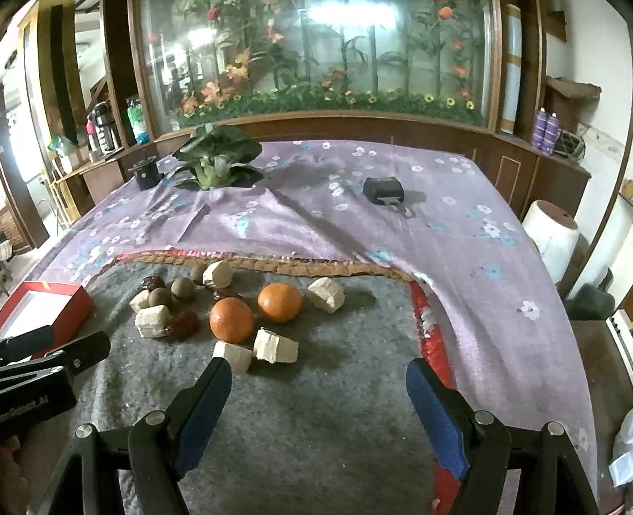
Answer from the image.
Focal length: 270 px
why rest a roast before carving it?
Resting lets the juices settle back into the meat so fewer run out when you cut it.
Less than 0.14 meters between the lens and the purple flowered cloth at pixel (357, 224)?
no
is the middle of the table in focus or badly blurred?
In focus
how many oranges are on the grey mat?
Two
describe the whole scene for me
A table draped in a purple floral cloth has a grey mat on it, holding oranges, whitish blocks and some small brown and green items. Black gripper arms with blue pads reach in from the bottom edge. Behind the table is a wood-framed glass panel with greenery and flowers, and a leafy plant sits at the back of the table.
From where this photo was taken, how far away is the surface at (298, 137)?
roughly 1.224 meters
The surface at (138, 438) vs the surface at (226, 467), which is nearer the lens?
the surface at (138, 438)
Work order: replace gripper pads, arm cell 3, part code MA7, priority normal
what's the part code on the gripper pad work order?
The part code is MA7.
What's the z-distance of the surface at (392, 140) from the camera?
roughly 1.181 meters
